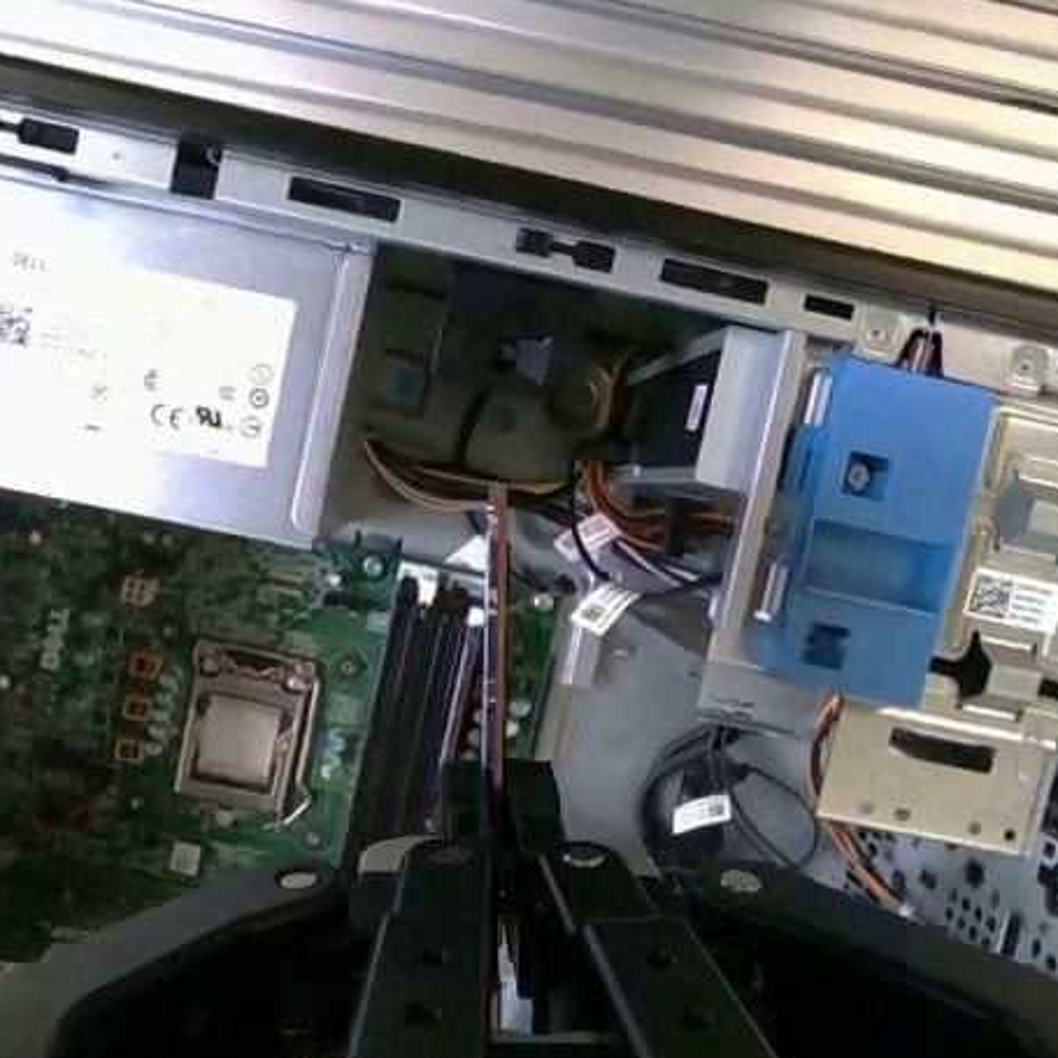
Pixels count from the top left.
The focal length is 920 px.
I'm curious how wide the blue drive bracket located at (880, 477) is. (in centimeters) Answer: Looks like 4.5 centimeters.
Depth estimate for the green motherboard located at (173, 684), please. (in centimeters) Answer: It's 38.2 centimeters away.
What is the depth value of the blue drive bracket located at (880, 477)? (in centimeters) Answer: About 22.9 centimeters.
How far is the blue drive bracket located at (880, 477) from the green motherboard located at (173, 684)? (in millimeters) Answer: About 277 millimeters.
